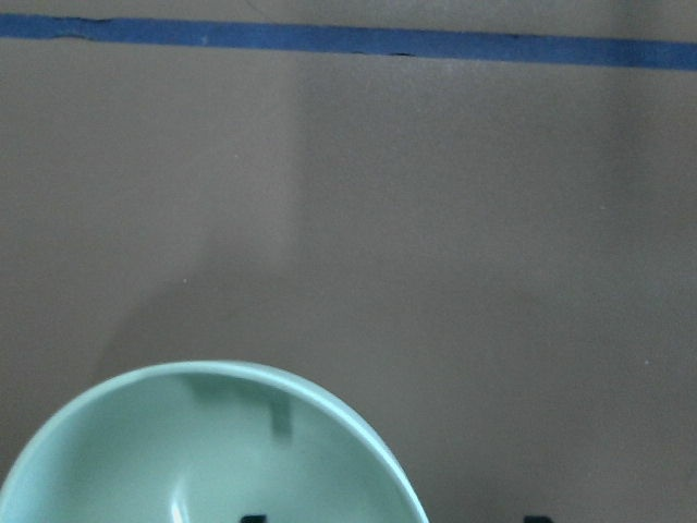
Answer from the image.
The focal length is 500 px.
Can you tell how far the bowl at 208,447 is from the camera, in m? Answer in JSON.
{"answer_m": 0.180}
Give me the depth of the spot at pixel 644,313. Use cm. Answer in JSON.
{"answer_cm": 18.0}
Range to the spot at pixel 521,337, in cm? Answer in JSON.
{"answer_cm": 18.5}
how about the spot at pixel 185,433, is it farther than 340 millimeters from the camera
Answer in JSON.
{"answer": false}
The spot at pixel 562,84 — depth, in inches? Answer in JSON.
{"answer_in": 7.1}
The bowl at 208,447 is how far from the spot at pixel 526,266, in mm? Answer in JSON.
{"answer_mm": 132}
